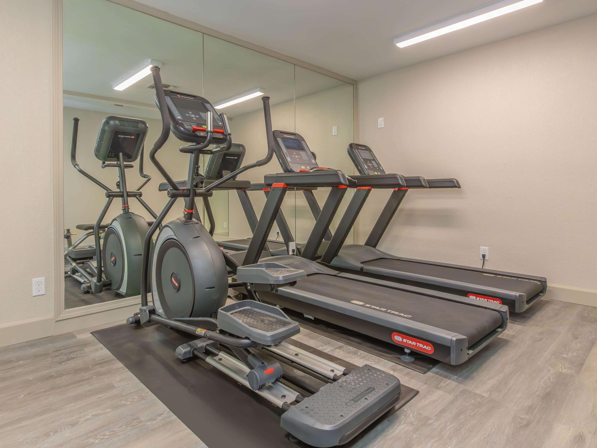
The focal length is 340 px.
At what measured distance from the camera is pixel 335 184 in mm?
2955

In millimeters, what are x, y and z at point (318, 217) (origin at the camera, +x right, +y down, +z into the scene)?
(205, -60, 3460)

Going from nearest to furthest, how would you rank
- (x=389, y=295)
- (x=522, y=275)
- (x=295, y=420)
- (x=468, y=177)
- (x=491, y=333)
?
1. (x=295, y=420)
2. (x=491, y=333)
3. (x=389, y=295)
4. (x=522, y=275)
5. (x=468, y=177)

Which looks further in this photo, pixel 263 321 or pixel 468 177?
pixel 468 177

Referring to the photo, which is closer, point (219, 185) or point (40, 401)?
point (40, 401)

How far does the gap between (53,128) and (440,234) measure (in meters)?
3.97

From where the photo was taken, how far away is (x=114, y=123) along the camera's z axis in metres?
2.69

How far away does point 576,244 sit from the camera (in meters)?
3.27

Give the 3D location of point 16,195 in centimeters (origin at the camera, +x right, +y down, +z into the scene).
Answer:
(-191, -19, 230)

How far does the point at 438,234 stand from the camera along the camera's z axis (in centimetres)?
420

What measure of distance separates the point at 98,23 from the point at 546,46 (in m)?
4.07

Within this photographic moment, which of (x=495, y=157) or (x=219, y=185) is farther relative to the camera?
(x=495, y=157)

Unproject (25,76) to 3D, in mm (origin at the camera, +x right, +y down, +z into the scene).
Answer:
(-1852, -998, 2312)

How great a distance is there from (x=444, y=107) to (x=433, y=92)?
243mm

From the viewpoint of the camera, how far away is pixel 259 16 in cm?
312

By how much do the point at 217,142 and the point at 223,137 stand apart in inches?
2.0

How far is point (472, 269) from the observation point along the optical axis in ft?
11.3

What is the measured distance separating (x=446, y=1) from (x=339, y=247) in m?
2.41

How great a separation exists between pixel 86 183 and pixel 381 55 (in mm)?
3432

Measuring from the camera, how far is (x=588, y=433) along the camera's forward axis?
4.64ft

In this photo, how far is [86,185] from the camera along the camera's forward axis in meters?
2.66

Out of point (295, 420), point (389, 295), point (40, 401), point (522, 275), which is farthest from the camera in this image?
point (522, 275)

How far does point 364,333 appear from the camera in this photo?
2.26m
